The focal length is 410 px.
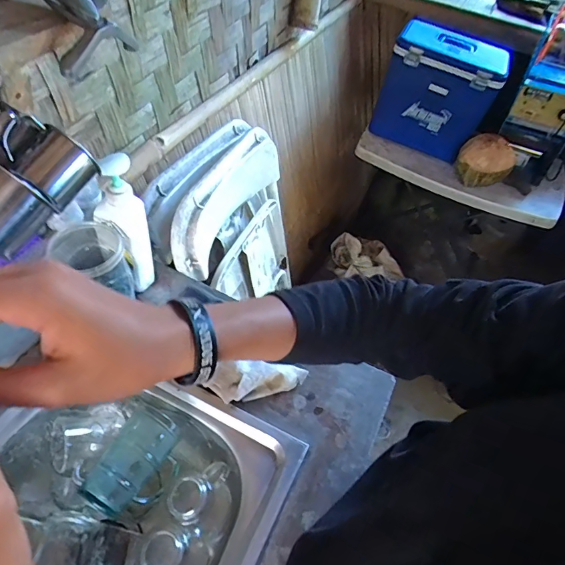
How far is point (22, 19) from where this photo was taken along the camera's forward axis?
0.387m

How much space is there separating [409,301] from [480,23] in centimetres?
176.5

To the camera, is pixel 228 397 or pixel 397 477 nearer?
pixel 397 477

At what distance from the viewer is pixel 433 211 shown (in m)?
1.883

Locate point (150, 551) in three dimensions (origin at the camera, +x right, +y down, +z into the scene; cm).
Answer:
(-16.7, 34.0, 52.4)

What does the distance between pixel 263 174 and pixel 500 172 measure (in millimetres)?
879

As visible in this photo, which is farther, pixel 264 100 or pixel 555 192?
pixel 555 192

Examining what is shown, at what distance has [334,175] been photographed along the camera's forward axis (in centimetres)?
173.6

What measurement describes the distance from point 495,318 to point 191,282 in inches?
21.06

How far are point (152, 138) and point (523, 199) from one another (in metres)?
1.288

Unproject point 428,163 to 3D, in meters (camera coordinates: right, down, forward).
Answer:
(0.517, -0.420, 1.468)

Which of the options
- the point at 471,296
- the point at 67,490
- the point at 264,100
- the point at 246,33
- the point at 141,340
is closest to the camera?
the point at 141,340

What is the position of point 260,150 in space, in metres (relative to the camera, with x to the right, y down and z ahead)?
(-0.050, -0.303, 0.952)

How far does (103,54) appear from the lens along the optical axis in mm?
676

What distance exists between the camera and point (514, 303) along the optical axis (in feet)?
0.917

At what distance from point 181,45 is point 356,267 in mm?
1012

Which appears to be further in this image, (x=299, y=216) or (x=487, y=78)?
(x=299, y=216)

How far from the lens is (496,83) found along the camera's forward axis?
1304 millimetres

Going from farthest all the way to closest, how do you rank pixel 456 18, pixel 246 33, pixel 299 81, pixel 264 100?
pixel 456 18 → pixel 299 81 → pixel 264 100 → pixel 246 33

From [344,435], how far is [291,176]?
3.439 ft

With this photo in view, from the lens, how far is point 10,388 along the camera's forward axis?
19.8cm

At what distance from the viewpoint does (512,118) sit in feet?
4.545

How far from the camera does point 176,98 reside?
0.863 meters
